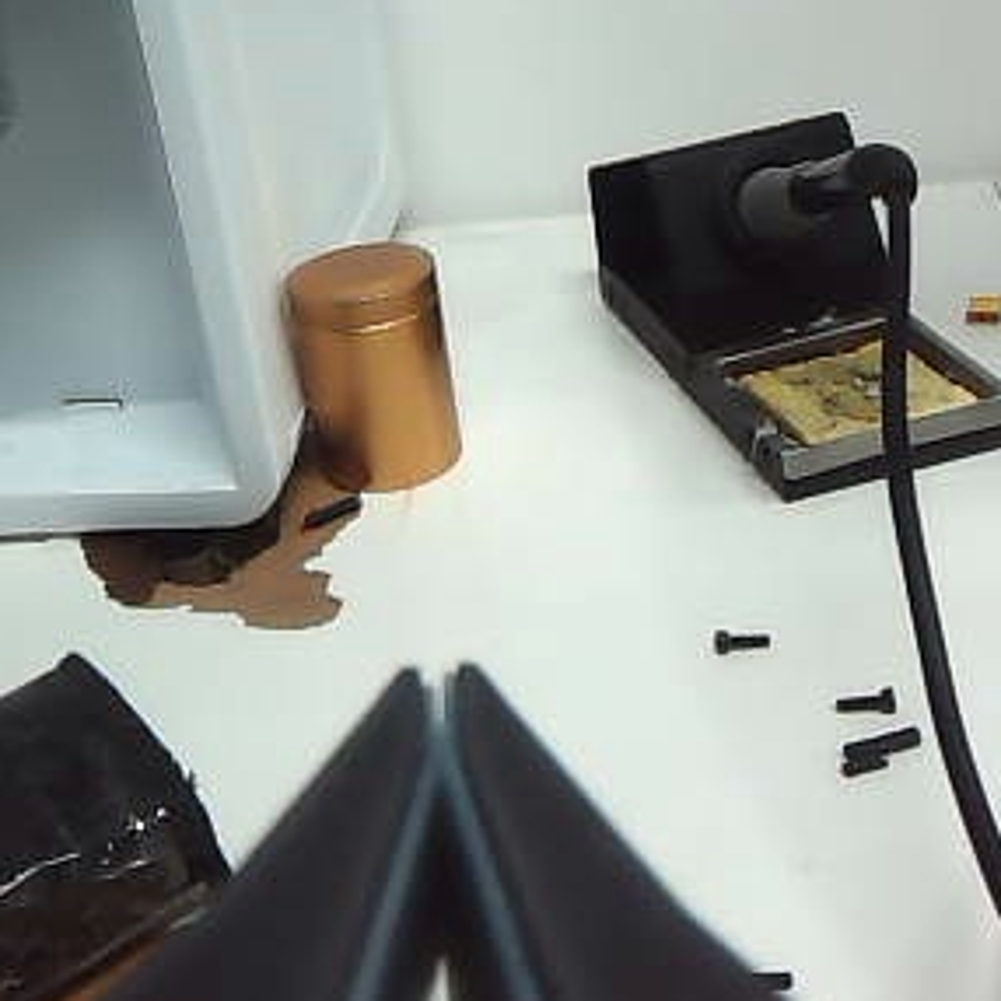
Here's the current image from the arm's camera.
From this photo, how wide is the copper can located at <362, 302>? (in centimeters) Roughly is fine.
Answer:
Roughly 4 centimeters
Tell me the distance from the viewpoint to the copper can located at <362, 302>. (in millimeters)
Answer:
Roughly 450 millimeters
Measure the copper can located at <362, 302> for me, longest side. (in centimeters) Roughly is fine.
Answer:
Roughly 7 centimeters
